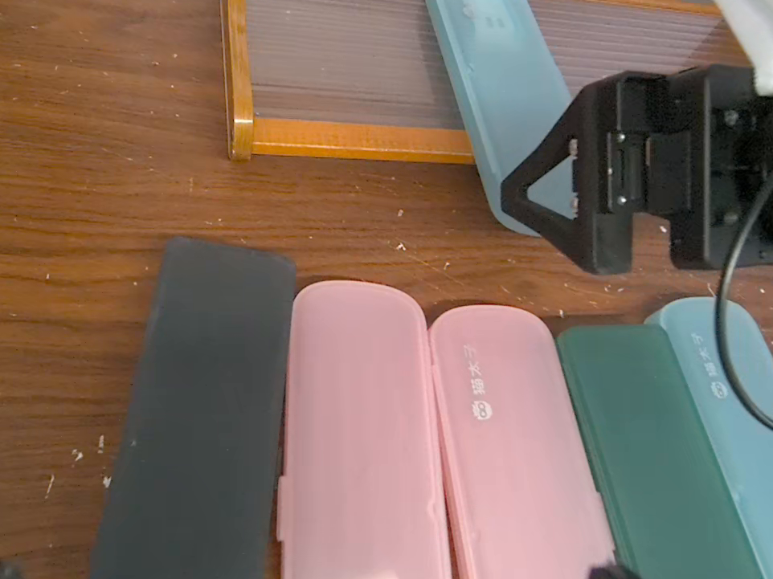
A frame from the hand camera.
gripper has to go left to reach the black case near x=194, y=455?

Yes

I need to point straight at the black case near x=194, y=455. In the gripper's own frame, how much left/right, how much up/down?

5.4cm left; 8.2cm down

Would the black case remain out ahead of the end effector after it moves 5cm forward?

Yes

